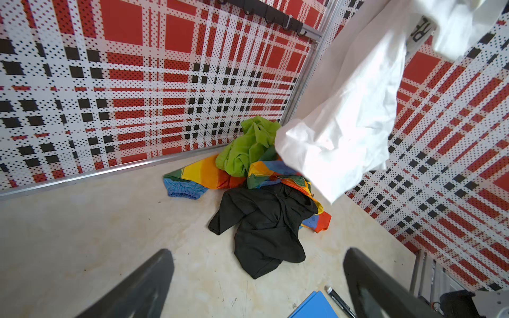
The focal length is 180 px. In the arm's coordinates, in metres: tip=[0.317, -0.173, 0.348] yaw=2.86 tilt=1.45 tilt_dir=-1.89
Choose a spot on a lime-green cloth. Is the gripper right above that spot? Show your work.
Lime-green cloth: at (242, 153)
Spot straight below the gripper: below the image
Error right in the image: about 0.022 m
Error up in the image: about 0.395 m
Image right, in the arm's axes = (cos(yaw), sin(yaw)) = (cos(2.86), sin(2.86)) = (-0.961, 0.278)
Image up, in the arm's axes = (-sin(yaw), cos(yaw)) = (-0.278, -0.961)
Move = error right * image right + error up * image up = 0.022 * (-0.961, 0.278) + 0.395 * (-0.278, -0.961) = (-0.131, -0.373) m
New position = tip + move = (0.317, -0.173) + (-0.131, -0.373) = (0.186, -0.546) m
Length of the move = sqrt((-0.131)^2 + (-0.373)^2) = 0.395 m
Lined up (within 0.02 m)? 0.395 >= 0.02, so no
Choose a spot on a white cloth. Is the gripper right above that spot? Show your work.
White cloth: at (363, 88)
Spot straight below the gripper: below the image
Error right in the image: about 0.109 m
Error up in the image: about 0.157 m
Image right, in the arm's axes = (cos(yaw), sin(yaw)) = (cos(2.86), sin(2.86)) = (-0.961, 0.278)
Image up, in the arm's axes = (-sin(yaw), cos(yaw)) = (-0.278, -0.961)
Move = error right * image right + error up * image up = 0.109 * (-0.961, 0.278) + 0.157 * (-0.278, -0.961) = (-0.148, -0.121) m
New position = tip + move = (0.317, -0.173) + (-0.148, -0.121) = (0.169, -0.294) m
Length of the move = sqrt((-0.148)^2 + (-0.121)^2) = 0.191 m
Lined up (within 0.02 m)? 0.191 >= 0.02, so no
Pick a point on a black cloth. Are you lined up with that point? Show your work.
Black cloth: at (271, 209)
Spot straight below the gripper: below the image
Error right in the image: about 0.118 m
Error up in the image: about 0.262 m
Image right, in the arm's axes = (cos(yaw), sin(yaw)) = (cos(2.86), sin(2.86)) = (-0.961, 0.278)
Image up, in the arm's axes = (-sin(yaw), cos(yaw)) = (-0.278, -0.961)
Move = error right * image right + error up * image up = 0.118 * (-0.961, 0.278) + 0.262 * (-0.278, -0.961) = (-0.186, -0.219) m
New position = tip + move = (0.317, -0.173) + (-0.186, -0.219) = (0.131, -0.392) m
Length of the move = sqrt((-0.186)^2 + (-0.219)^2) = 0.287 m
Lined up (within 0.02 m)? 0.287 >= 0.02, so no
